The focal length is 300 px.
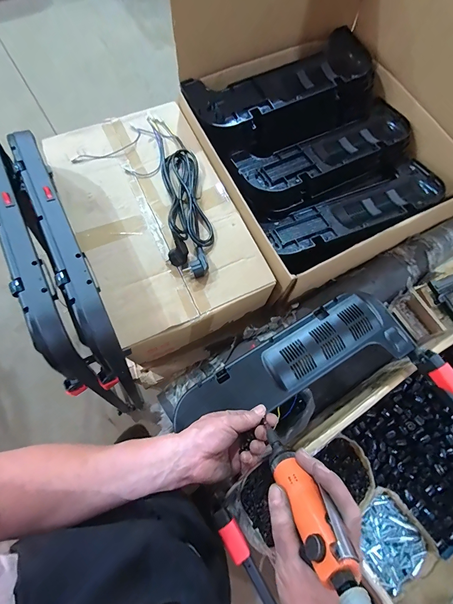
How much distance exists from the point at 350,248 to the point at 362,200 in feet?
0.684

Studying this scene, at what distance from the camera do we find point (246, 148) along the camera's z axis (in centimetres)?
75.2

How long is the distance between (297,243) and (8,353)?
1.643 metres

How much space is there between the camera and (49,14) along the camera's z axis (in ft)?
6.429

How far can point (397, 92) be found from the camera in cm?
79.0

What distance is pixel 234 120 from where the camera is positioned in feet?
2.306

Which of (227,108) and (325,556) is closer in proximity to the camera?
(325,556)

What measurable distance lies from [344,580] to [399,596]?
53.7cm

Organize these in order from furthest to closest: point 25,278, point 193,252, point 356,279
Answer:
point 356,279 → point 193,252 → point 25,278

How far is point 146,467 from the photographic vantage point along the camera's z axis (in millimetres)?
390

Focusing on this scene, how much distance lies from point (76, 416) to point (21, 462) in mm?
1036

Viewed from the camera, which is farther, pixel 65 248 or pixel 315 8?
pixel 315 8

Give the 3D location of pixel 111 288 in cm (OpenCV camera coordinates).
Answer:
(-22.7, -2.6, 59.1)

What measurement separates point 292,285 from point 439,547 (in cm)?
62.3

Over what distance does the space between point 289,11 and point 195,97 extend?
0.313 meters

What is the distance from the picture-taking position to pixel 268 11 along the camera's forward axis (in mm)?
703

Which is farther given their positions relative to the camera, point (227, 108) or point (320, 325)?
point (227, 108)

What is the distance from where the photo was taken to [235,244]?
0.635 meters

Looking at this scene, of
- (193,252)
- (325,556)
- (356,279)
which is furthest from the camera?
(356,279)

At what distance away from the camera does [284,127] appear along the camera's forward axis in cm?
74.8

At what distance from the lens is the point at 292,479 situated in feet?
1.089

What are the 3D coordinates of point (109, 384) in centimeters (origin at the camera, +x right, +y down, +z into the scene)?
(-23.9, 16.8, 60.9)

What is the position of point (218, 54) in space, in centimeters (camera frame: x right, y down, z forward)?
(-2.0, -59.9, 72.3)
